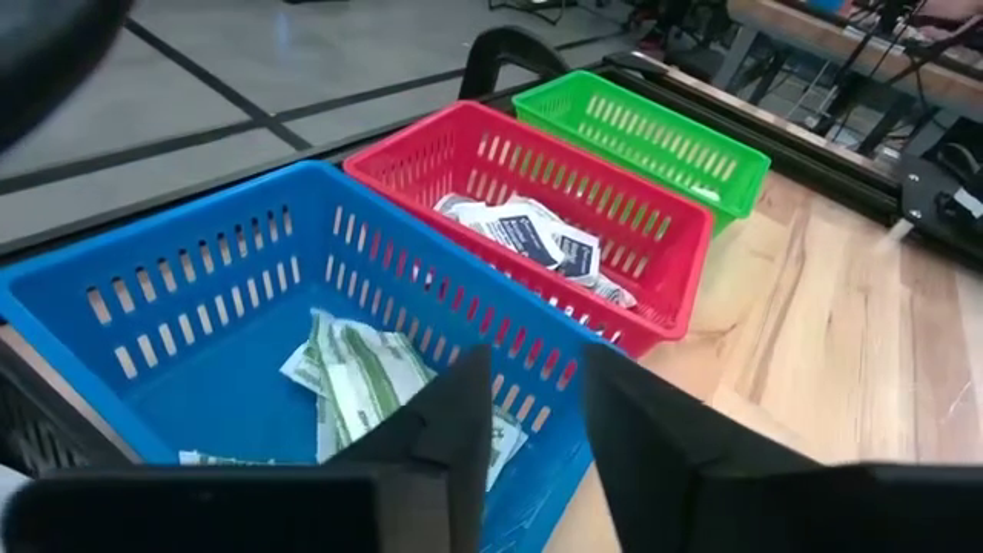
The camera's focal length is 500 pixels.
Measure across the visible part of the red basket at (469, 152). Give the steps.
Physical size ≈ 15.7 cm
Opposite edges: (418, 121), (693, 298)
Size in pixels = √((693 − 418)² + (298 − 121)²) = 327 px
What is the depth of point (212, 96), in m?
1.99
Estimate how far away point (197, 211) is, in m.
0.17
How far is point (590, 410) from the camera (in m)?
0.10
